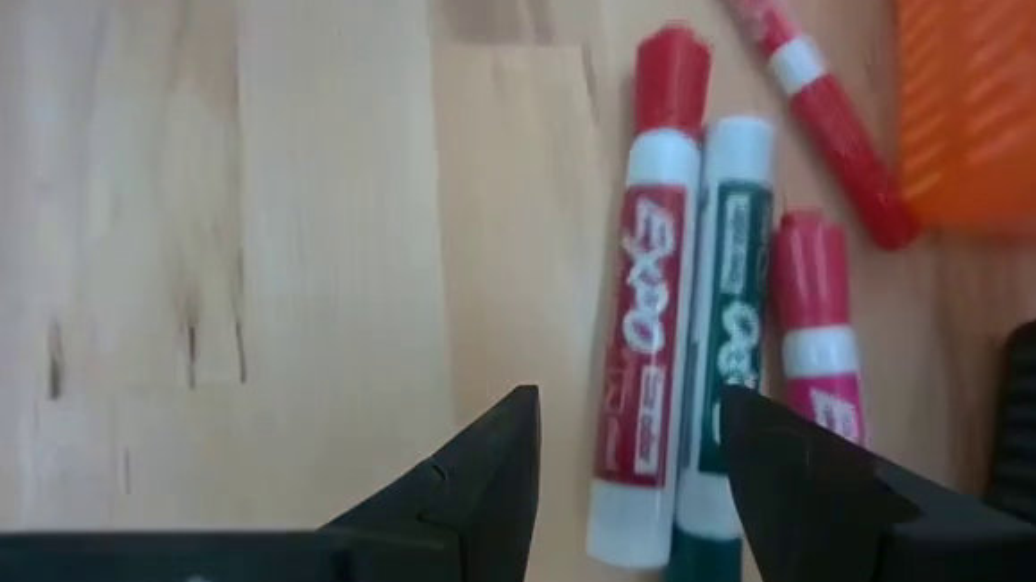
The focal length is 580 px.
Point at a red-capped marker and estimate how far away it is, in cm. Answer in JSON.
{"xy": [641, 402], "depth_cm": 12.2}
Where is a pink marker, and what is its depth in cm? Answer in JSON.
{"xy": [820, 351], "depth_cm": 13.0}
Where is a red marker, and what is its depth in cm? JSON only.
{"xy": [820, 104], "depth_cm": 14.5}
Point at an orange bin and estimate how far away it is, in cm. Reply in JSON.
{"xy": [1020, 47], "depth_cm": 10.7}
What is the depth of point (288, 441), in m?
0.13
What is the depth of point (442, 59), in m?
0.14
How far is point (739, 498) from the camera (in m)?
0.10
